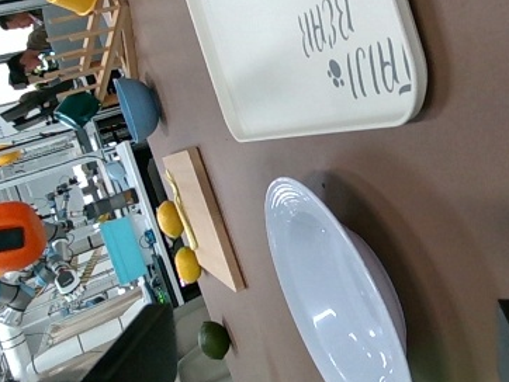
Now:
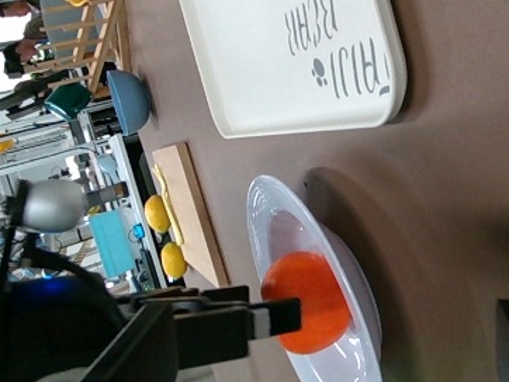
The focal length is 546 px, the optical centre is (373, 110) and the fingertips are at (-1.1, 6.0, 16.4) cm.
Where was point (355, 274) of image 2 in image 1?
[378, 273]
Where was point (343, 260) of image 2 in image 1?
[366, 260]
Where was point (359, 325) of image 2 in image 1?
[384, 323]
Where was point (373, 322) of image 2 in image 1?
[398, 320]
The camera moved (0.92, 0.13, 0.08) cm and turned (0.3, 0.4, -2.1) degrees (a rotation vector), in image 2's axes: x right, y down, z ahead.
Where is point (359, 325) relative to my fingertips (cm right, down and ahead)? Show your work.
Match in image 1: (384, 323)
Lens distortion: small, but the point shifts too little to triangulate reliably
Estimated depth ≈ 32.7 cm
Right of the camera = (x - centre x) * depth / focal length = (359 - 373) * 32.7 / 546 = -0.8 cm
Down from the camera = (y - centre y) * depth / focal length = (325 - 110) * 32.7 / 546 = 12.9 cm
From the fingertips = (right, down, depth) - fingertips = (-0.8, 12.9, 32.7) - (-1.1, 6.0, 16.4) = (0.3, 6.9, 16.3) cm
Would closing now pinch that exact spot? no
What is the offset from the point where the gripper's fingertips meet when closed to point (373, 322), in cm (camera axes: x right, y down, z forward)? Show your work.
Match in image 1: (398, 320)
Lens distortion: small, but the point shifts too little to triangulate reliably
Estimated depth ≈ 35.4 cm
Right of the camera = (x - centre x) * depth / focal length = (373 - 373) * 35.4 / 546 = 0.0 cm
Down from the camera = (y - centre y) * depth / focal length = (322 - 110) * 35.4 / 546 = 13.7 cm
From the fingertips = (right, down, depth) - fingertips = (0.0, 13.7, 35.4) - (-1.1, 6.0, 16.4) = (1.1, 7.7, 19.0) cm
Would closing now pinch that exact spot? no
